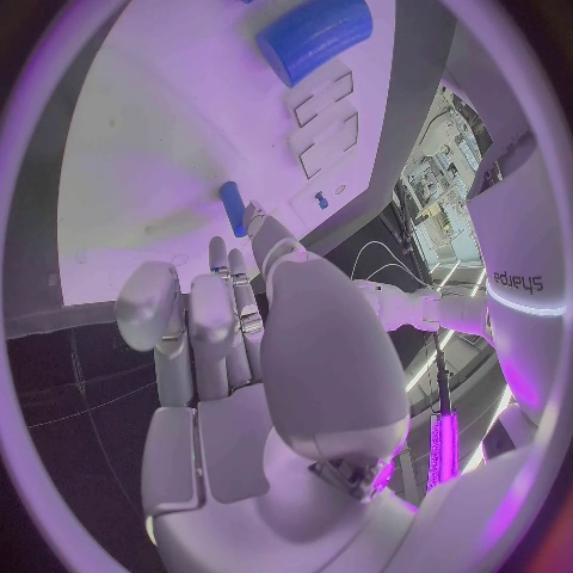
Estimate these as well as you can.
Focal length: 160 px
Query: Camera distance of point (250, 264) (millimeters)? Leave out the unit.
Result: 338
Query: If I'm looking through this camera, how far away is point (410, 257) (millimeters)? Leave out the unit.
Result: 622
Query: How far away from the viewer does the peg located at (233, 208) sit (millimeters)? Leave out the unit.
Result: 127
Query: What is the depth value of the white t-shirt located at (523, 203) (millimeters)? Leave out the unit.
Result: Not found
